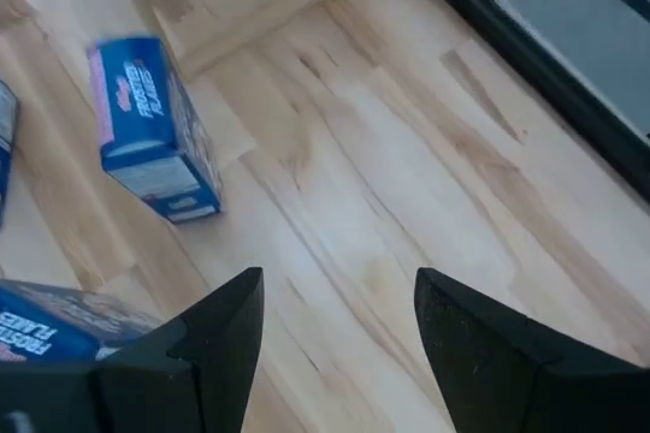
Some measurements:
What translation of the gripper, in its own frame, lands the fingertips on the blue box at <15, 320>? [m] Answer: 0.138 left, 0.045 down, 0.046 forward
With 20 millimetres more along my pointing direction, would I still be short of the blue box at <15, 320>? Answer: Yes
